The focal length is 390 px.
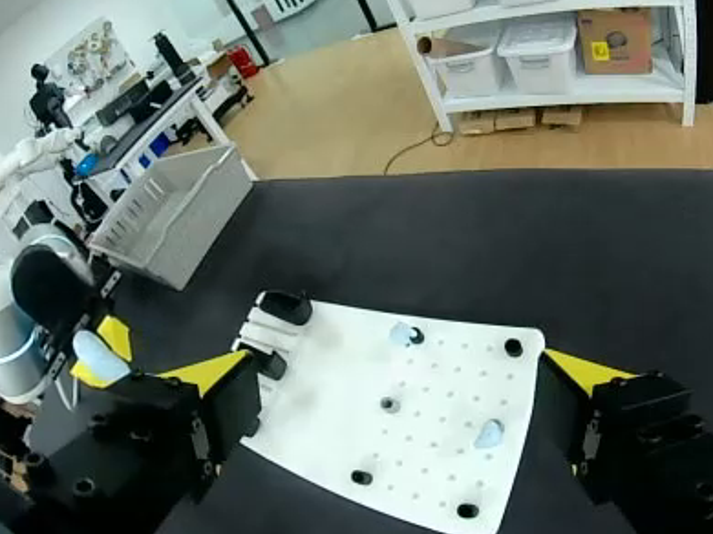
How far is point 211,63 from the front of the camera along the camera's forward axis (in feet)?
12.025

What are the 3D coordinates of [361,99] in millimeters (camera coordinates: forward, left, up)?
(2400, -11, 1104)

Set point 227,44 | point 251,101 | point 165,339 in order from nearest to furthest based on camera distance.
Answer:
point 165,339
point 251,101
point 227,44

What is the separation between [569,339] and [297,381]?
22.9 centimetres

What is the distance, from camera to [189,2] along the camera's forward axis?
11.476 ft

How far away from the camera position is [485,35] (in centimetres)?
139.3

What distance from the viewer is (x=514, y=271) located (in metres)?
0.302

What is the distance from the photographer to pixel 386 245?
0.392 metres

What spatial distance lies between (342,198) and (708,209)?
0.407m

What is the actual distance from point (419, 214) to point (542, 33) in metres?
1.342

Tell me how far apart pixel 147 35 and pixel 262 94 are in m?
1.855

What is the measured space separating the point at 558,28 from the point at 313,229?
4.648 ft

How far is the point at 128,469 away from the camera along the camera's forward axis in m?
0.054

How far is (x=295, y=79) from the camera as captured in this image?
3294 mm

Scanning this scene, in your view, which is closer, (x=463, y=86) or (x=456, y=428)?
(x=456, y=428)

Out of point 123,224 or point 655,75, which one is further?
point 655,75

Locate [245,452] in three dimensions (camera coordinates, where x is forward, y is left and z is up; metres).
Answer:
(0.318, 0.105, -0.172)

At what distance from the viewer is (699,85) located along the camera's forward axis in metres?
0.989

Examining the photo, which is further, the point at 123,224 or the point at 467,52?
the point at 467,52

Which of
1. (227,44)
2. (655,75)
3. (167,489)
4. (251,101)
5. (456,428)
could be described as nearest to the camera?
(167,489)

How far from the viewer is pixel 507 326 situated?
27.8cm

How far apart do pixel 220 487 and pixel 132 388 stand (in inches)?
11.94

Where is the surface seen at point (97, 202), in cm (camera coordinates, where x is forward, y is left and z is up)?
(267.1, 218.1, 45.6)
